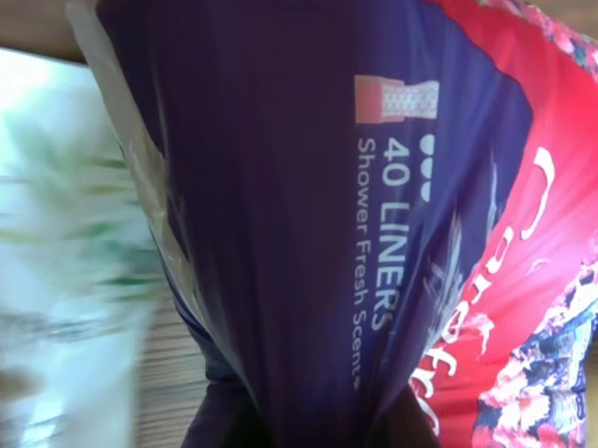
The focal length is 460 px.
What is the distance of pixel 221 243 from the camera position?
70 millimetres

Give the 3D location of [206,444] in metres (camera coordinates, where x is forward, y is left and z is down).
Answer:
(0.062, 0.013, 0.030)

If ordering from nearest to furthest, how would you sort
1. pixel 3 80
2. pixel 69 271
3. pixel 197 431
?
pixel 197 431 → pixel 3 80 → pixel 69 271

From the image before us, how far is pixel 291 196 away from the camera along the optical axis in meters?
0.068

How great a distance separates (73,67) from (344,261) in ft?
0.356

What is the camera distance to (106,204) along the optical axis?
0.493 ft

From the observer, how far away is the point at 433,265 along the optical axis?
0.075m

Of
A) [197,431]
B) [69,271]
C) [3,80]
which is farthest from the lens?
[69,271]

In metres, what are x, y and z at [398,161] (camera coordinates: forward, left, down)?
(0.070, -0.016, -0.010)

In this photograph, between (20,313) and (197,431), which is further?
(20,313)

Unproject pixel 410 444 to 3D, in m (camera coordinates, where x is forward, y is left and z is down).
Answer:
(0.061, -0.015, 0.030)

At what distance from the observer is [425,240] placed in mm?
74

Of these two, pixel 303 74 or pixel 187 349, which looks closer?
pixel 303 74

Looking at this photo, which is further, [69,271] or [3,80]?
[69,271]

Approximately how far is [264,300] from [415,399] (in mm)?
30

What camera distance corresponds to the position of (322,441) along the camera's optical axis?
0.224 ft

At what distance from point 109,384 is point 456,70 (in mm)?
172

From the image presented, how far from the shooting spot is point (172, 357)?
0.179 metres

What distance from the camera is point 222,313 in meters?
0.071

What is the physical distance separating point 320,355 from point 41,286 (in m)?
0.130

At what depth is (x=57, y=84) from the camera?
0.134m

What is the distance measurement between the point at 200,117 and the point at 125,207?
3.67 inches

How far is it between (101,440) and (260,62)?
18.7 cm
